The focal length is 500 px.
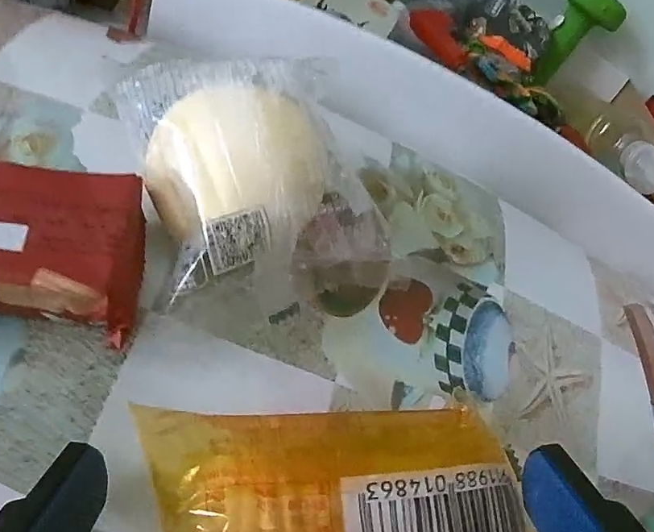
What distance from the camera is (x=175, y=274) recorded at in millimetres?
147

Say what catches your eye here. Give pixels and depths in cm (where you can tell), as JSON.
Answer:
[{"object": "red wrapped snack", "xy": [24, 253], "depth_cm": 10.9}, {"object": "clear-wrapped round bun", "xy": [233, 164]}, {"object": "yellow snack packet", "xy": [322, 511], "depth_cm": 8.9}]

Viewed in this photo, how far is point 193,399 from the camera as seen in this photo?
129mm

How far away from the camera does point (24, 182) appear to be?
0.391 ft

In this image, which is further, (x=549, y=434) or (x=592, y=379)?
(x=592, y=379)

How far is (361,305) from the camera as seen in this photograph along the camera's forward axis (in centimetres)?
16.8

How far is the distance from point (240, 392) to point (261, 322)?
2.4cm

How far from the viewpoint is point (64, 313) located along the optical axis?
119mm

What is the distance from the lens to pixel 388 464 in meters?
0.10

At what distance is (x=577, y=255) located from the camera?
0.24 metres

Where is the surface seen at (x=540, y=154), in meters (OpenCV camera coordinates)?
(0.114, -0.061, 0.244)

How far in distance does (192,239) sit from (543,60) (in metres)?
0.44

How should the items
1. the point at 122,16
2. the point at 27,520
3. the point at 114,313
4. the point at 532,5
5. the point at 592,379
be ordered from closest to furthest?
1. the point at 27,520
2. the point at 114,313
3. the point at 592,379
4. the point at 122,16
5. the point at 532,5

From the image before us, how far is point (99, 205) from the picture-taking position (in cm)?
12.5

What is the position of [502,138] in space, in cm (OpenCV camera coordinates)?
(9.2, -6.8, 24.3)

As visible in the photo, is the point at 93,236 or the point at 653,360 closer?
the point at 93,236

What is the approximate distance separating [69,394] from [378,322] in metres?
0.10

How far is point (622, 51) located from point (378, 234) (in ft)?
1.54
